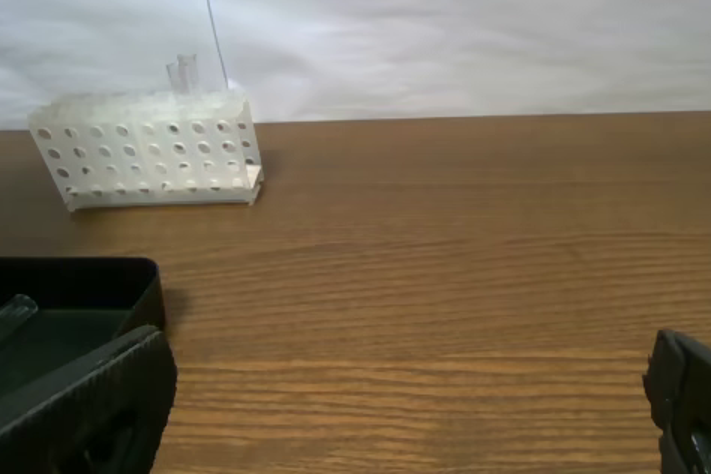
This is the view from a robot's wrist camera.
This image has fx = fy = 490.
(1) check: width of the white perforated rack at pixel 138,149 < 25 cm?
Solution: yep
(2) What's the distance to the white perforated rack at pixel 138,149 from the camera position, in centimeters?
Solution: 43.5 cm
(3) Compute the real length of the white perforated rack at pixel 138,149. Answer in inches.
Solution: 7.5 in
